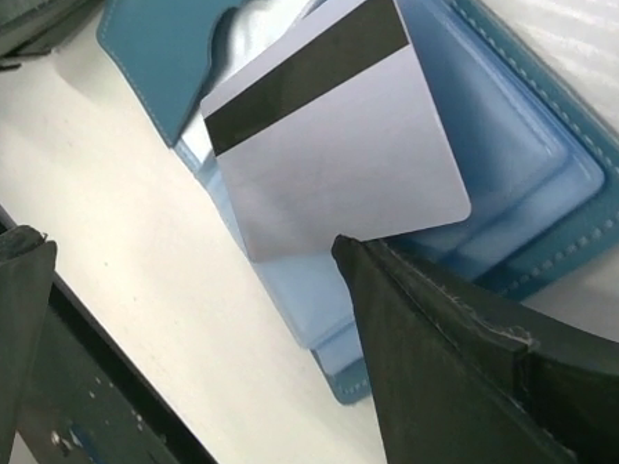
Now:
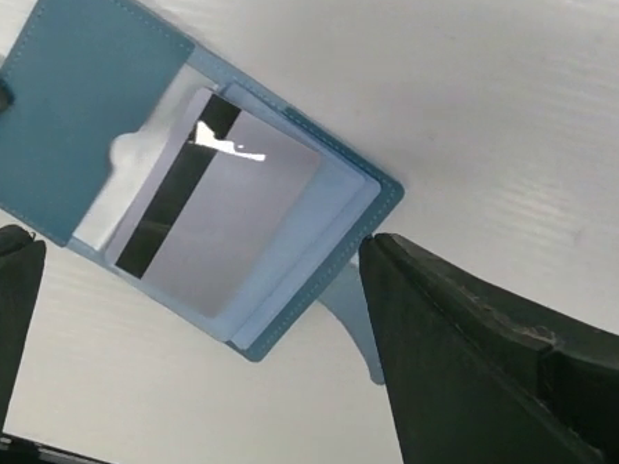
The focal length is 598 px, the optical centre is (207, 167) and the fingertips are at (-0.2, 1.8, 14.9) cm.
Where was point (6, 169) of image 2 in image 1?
[138, 40]
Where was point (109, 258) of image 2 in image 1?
[211, 185]
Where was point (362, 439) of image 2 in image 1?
out of view
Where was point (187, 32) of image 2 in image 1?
out of view
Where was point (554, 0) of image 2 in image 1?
out of view
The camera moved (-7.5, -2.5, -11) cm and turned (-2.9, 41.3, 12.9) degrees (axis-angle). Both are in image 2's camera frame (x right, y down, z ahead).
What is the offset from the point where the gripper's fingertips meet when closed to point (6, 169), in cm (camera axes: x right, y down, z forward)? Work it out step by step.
Same point in image 1: (138, 40)
Lens distortion: small
With the camera's turn undone = (138, 40) rotated by (2.9, -41.3, -12.9) degrees = (-513, 29)
Parallax in x = -513 - 6 = -519 px
Pixels from centre = -513 - 207 = -720 px
Depth = (focal length × move right - pixels from centre × move ahead) / parallax = (598 × (-7.5) - (-720) × (-11)) / (-519) = (-4485 - 7920) / (-519) = -12405 / (-519) = 23.9 cm
Right of the camera = (x - centre x) × depth / focal length = (6 - 207) × 23.9 / 598 = -8.0 cm
Down from the camera = (y - centre y) × depth / focal length = (169 - 167) × 23.9 / 598 = 0.1 cm
From the fingertips = (right, down, depth) - fingertips = (-8.0, 0.1, 23.9) - (-0.2, 1.8, 14.9) = (-7.8, -1.7, 9.0) cm
Would closing now pinch that exact spot? no
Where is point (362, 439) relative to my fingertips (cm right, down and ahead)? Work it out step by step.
Same point in image 1: out of view, so can't triangulate
Depth by eye ≈ 28.4 cm
Right of the camera ≈ 7.4 cm
Down from the camera ≈ 13.1 cm
From the fingertips = (right, down, depth) - fingertips = (7.4, 13.1, 28.4) - (-0.2, 1.8, 14.9) = (7.6, 11.3, 13.5) cm
Would closing now pinch that exact spot? no
